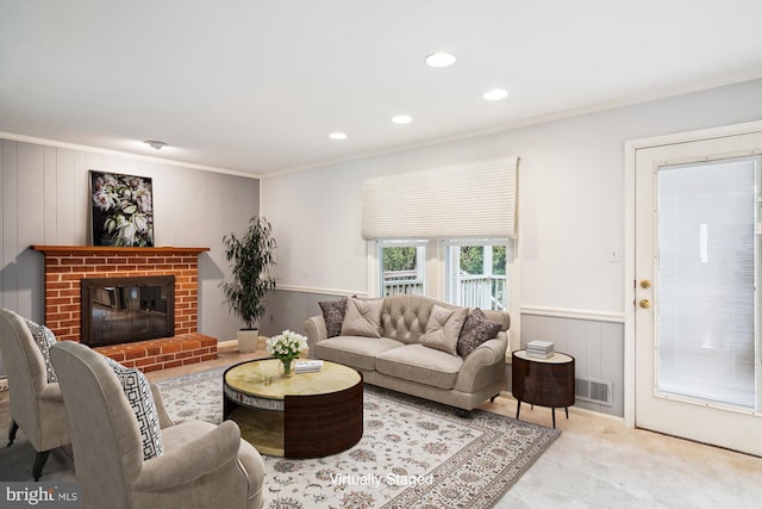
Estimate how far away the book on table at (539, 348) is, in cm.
353.1
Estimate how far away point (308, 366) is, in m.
3.415
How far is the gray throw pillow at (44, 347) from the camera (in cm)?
264.1
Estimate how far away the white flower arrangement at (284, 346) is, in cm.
327.5
